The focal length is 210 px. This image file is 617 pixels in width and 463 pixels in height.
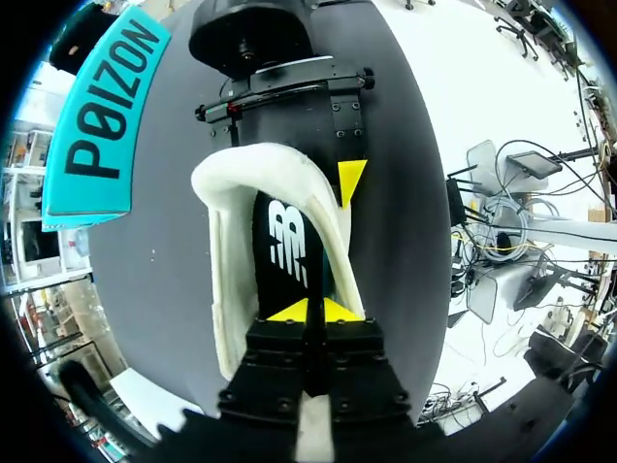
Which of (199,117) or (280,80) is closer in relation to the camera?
(280,80)

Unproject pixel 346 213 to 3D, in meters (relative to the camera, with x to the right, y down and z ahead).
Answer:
(0.029, -0.014, 0.153)

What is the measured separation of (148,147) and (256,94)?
0.218 meters

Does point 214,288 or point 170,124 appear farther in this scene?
point 170,124

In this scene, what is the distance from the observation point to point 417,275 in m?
0.170

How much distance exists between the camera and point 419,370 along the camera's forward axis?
17.5 cm

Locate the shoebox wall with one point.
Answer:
[94, 125]

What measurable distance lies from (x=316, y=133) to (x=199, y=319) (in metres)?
0.253

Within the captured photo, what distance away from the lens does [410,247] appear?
169 mm

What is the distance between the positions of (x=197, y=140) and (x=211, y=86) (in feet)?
0.256

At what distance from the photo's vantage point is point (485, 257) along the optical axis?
0.671 meters

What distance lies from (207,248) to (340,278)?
0.536 ft

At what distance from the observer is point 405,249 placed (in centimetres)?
17.0

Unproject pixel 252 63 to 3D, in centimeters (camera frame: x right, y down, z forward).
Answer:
(-4.0, -11.8, 10.4)

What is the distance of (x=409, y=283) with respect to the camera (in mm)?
171

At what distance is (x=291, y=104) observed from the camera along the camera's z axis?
17.7 cm

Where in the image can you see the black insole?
(287,247)

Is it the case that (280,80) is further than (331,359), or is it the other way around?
(280,80)

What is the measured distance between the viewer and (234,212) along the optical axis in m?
0.109
